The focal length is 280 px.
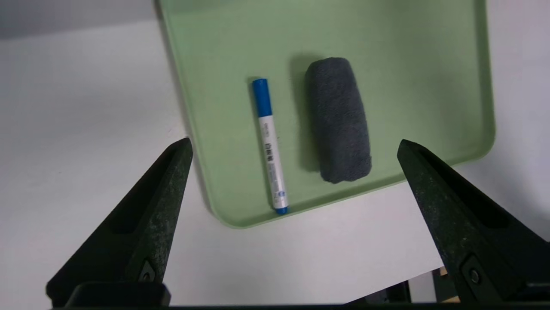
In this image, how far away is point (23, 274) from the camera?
26.3cm

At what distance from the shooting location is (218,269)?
307 millimetres

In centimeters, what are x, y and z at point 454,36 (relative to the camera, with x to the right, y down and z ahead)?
(22.8, -15.1, 34.6)

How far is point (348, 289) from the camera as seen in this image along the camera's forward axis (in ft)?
1.147

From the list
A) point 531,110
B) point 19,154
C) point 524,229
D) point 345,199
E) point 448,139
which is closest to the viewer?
point 524,229

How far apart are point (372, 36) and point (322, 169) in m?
0.167

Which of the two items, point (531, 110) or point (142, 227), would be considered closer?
point (142, 227)

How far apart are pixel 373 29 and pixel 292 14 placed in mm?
98

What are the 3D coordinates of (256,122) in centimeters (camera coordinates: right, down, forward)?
(-1.9, -3.6, 29.8)

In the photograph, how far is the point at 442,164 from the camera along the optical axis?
10.1cm

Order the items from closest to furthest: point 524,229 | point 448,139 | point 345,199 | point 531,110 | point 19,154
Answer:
point 524,229 → point 19,154 → point 345,199 → point 448,139 → point 531,110

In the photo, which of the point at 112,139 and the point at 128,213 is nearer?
the point at 128,213

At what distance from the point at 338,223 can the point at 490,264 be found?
27.2cm

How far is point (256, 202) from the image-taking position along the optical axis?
1.006 feet

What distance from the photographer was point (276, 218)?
12.01 inches

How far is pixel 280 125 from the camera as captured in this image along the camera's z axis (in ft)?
0.999

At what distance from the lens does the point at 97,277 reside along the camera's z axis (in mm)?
62

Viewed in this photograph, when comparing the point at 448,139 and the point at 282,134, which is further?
the point at 448,139

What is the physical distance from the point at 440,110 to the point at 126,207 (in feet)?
1.246

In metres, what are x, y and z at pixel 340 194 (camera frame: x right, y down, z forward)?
(0.079, 0.045, 0.330)

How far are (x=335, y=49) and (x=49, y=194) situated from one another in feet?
1.075

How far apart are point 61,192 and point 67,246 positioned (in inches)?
2.14

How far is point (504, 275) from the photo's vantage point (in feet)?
0.217
